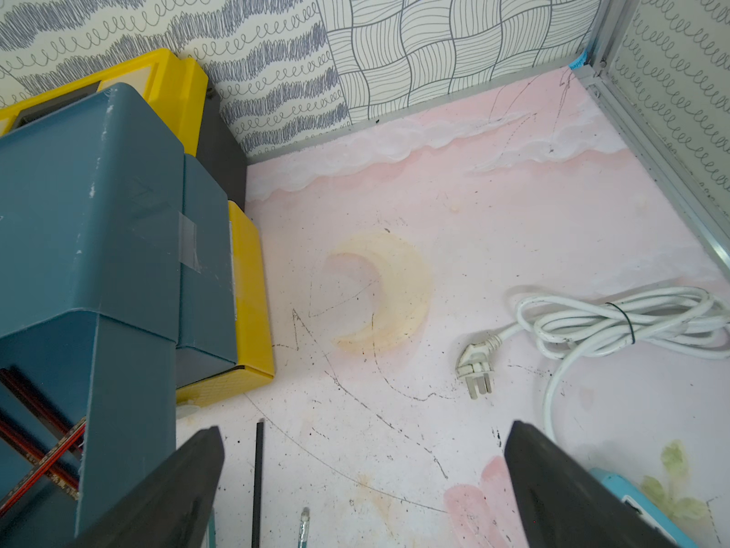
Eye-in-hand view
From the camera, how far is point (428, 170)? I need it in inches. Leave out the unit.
17.1
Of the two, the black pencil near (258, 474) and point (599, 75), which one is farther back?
point (599, 75)
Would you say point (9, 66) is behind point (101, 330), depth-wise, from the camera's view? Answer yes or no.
yes
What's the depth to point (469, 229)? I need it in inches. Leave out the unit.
15.1
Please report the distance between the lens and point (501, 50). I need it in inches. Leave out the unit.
18.4
